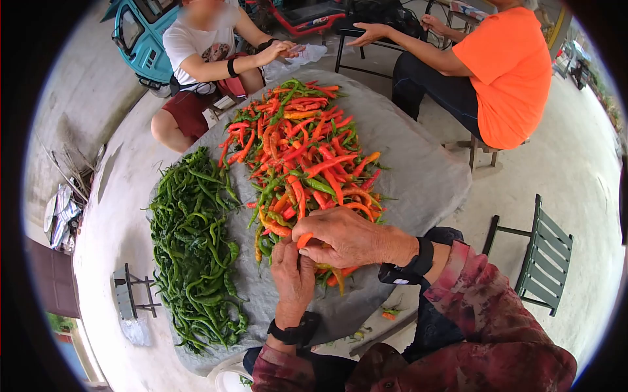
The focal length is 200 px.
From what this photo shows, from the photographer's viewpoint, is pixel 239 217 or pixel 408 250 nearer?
pixel 408 250

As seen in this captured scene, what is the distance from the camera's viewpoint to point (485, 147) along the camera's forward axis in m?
0.572

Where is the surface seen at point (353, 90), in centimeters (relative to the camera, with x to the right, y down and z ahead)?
(7.8, -36.3, 59.2)

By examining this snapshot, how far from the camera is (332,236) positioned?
0.230 m

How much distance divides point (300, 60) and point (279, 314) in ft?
5.338

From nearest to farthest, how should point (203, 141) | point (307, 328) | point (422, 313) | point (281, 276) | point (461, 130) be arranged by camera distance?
point (281, 276) → point (307, 328) → point (422, 313) → point (203, 141) → point (461, 130)

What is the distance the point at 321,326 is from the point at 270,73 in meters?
1.621

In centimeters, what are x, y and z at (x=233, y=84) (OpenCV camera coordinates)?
(-42.2, -50.9, 69.9)

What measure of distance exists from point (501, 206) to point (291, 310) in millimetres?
1100

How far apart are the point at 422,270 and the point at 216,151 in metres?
0.714

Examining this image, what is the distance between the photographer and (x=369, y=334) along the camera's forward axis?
0.672 metres

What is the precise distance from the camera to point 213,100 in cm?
90.3

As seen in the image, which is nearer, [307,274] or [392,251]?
[392,251]

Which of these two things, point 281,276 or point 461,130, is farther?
point 461,130

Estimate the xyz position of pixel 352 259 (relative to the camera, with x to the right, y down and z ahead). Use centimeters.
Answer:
(2.7, 7.3, 24.3)

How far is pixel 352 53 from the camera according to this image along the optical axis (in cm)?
130.4

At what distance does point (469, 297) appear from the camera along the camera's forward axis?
0.224 meters

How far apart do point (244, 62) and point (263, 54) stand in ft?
0.238

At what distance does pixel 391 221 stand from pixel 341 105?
1.255ft

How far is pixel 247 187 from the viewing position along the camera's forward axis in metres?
0.501

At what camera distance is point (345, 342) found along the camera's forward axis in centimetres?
67.5

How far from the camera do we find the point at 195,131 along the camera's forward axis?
75.3 cm

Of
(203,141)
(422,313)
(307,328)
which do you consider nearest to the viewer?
(307,328)
